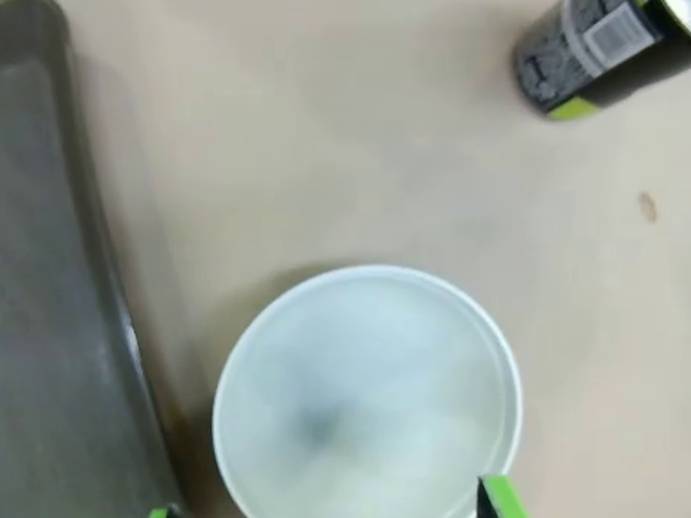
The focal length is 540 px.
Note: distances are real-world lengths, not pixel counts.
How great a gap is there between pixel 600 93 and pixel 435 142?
0.08m

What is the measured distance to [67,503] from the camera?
205 mm

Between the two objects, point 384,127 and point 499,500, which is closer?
point 499,500

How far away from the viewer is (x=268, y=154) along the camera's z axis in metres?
0.22

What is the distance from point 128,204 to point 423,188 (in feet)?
0.41

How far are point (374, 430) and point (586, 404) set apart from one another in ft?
0.36

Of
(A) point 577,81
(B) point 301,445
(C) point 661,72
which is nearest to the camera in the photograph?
(C) point 661,72

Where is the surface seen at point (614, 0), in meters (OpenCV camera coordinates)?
(0.091, -0.087, 0.151)

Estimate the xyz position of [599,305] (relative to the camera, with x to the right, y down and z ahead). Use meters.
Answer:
(0.126, 0.022, 0.248)

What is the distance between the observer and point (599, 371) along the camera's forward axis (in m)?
0.25

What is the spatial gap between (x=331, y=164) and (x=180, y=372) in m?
0.11

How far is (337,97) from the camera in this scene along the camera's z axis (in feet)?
0.75

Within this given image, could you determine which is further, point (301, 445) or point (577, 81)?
point (301, 445)

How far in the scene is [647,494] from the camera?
25.6 centimetres

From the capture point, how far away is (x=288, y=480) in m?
0.22

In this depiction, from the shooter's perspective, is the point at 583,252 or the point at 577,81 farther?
the point at 583,252

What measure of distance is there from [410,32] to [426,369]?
0.501 ft

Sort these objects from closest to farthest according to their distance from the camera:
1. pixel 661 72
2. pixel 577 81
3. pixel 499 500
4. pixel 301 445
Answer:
1. pixel 499 500
2. pixel 661 72
3. pixel 577 81
4. pixel 301 445

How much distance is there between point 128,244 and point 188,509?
0.394 ft

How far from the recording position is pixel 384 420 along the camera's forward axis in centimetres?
23.1

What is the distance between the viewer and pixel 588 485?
0.817 feet

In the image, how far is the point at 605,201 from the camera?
24.9 cm

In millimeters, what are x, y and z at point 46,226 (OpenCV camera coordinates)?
(-127, -15, 206)
